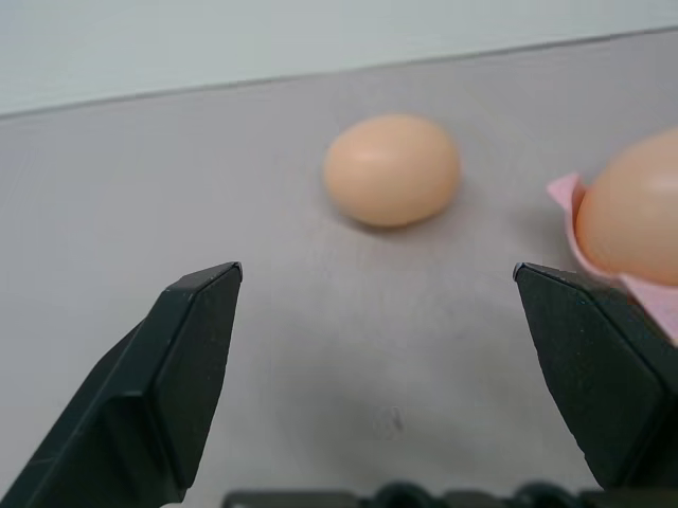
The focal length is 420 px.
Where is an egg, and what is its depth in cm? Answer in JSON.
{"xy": [392, 170], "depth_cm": 14.9}
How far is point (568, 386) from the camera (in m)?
0.08
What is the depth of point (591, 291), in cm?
7.8
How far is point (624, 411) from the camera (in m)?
0.07
